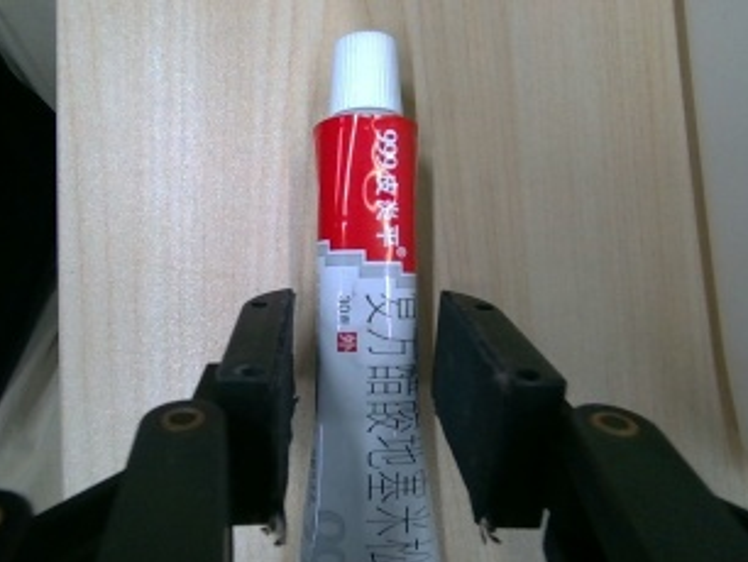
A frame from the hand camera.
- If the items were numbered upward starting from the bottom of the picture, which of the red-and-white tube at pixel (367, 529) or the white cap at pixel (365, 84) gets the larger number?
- the white cap
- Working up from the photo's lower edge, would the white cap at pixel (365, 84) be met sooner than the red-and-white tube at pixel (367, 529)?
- no
